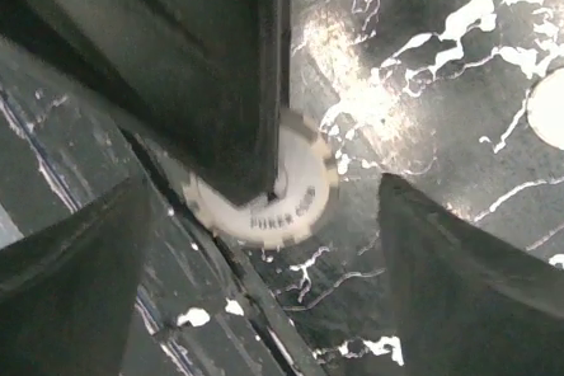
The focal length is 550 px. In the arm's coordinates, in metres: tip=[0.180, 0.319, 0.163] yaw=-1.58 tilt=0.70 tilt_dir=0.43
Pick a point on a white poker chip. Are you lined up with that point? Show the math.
White poker chip: pixel (282, 216)
Going straight down, the gripper lands at: (263, 184)
Gap right in the image ≈ 0.008 m
Gap up in the image ≈ -0.006 m
Image right, in the arm's axes = (cos(yaw), sin(yaw)) = (cos(-1.58), sin(-1.58)) = (-0.009, -1.000)
Image up, in the arm's axes = (-sin(yaw), cos(yaw)) = (1.000, -0.009)
Move = gap right * image right + gap up * image up = 0.008 * (-0.009, -1.000) + (-0.006) * (1.000, -0.009) = (-0.006, -0.008) m
Goal = tip + move = (0.180, 0.319) + (-0.006, -0.008) = (0.174, 0.311) m
Length of the move = sqrt((-0.006)^2 + (-0.008)^2) = 0.010 m
Lined up (within 0.02 m)? 0.010 < 0.02, so yes
